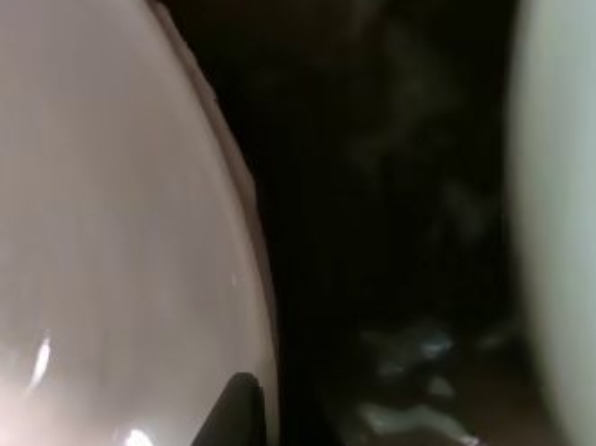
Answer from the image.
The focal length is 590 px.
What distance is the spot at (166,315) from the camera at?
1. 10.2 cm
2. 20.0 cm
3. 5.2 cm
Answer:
1.
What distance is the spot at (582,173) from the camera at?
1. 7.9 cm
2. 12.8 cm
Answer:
1.
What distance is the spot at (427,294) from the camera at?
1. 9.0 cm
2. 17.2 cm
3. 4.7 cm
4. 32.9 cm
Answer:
1.
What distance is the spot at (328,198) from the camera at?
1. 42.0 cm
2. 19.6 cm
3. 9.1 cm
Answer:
3.
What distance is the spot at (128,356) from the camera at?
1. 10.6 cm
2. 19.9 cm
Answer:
1.
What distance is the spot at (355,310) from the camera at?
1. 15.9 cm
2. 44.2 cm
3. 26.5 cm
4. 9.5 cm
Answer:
4.
